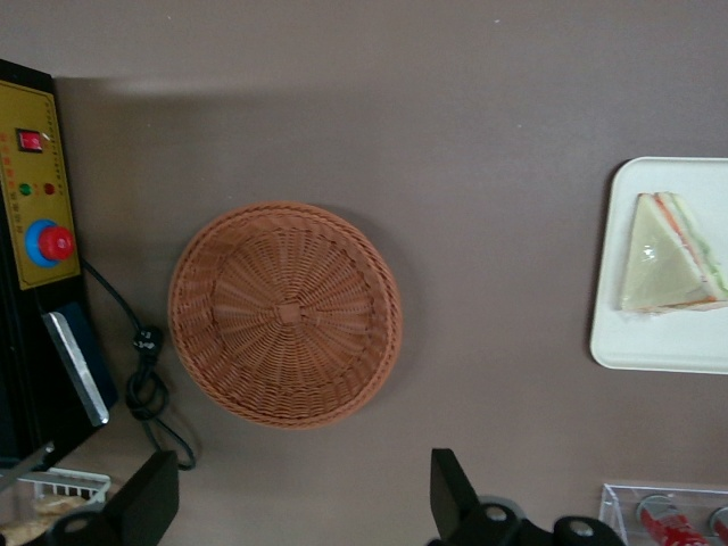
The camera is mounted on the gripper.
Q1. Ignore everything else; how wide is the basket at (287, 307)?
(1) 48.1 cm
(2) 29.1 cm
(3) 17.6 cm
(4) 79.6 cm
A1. (2)

